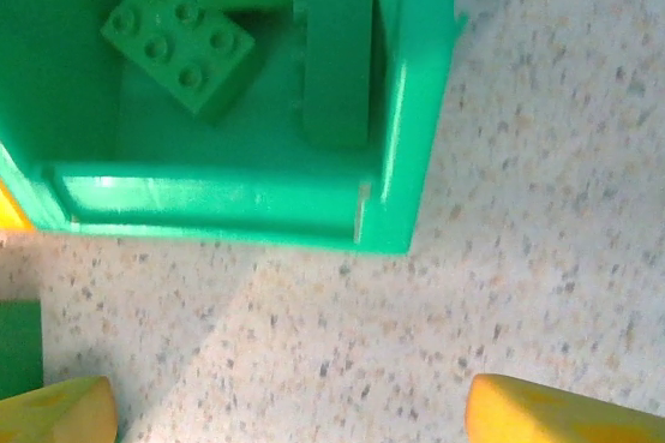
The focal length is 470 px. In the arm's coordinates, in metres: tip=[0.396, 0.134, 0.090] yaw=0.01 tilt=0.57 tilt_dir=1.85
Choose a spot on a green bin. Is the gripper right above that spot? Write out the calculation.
Green bin: pixel (413, 89)
Where the gripper would land: (325, 339)
Error right in the image ≈ 0.026 m
Error up in the image ≈ 0.062 m
Image right, in the arm's axes = (cos(yaw), sin(yaw)) = (cos(0.01), sin(0.01)) = (1.000, 0.010)
Image up, in the arm's axes = (-sin(yaw), cos(yaw)) = (-0.010, 1.000)
Move = error right × image right + error up × image up = 0.026 × (1.000, 0.010) + 0.062 × (-0.010, 1.000) = (0.025, 0.062) m
New position = tip + move = (0.396, 0.134) + (0.025, 0.062) = (0.421, 0.196) m
Distance to move = √(0.025² + 0.062²) = 0.067 m
Lined up (within 0.02 m)? 0.067 ≥ 0.02, so no
